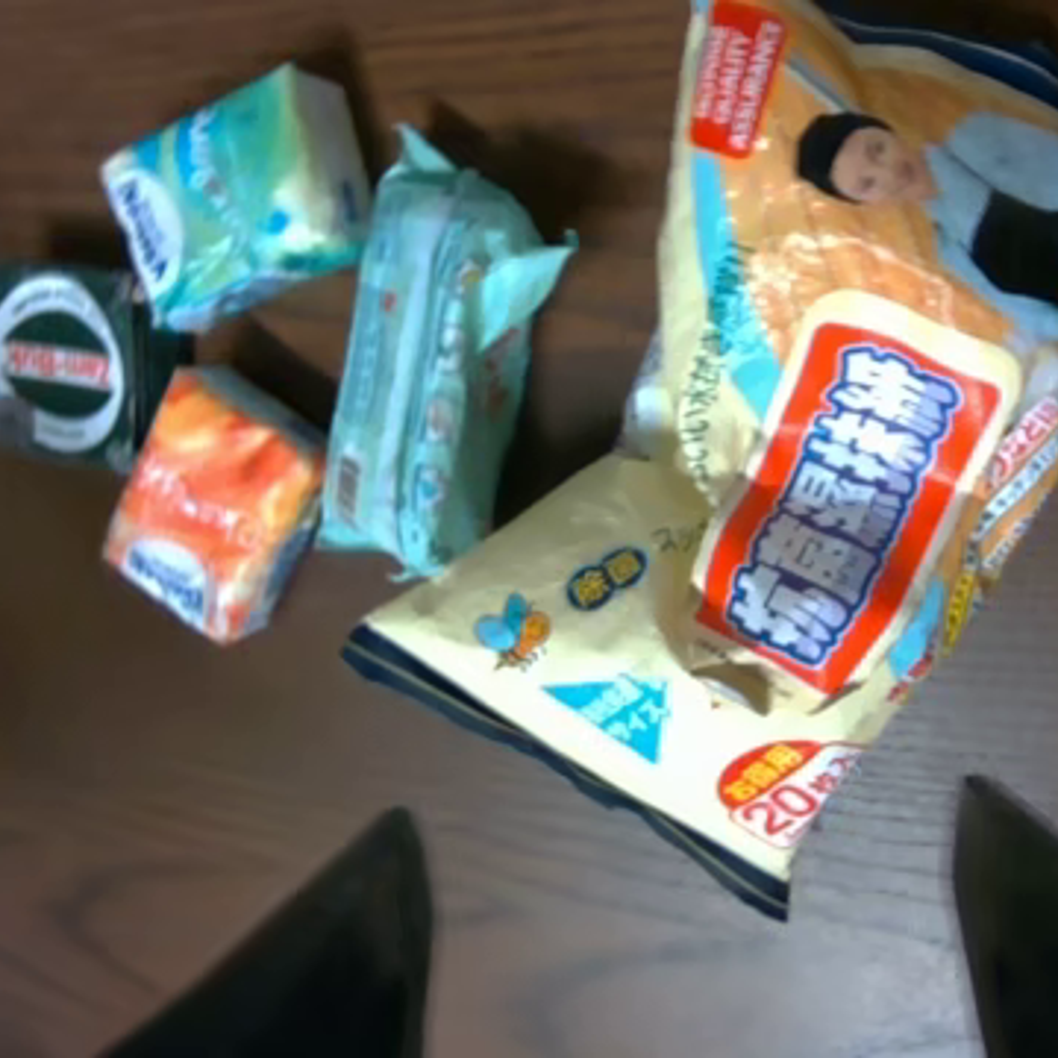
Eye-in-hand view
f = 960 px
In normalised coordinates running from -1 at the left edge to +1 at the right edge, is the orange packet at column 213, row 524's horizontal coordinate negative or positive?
negative
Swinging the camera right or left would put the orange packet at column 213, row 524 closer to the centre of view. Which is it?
left
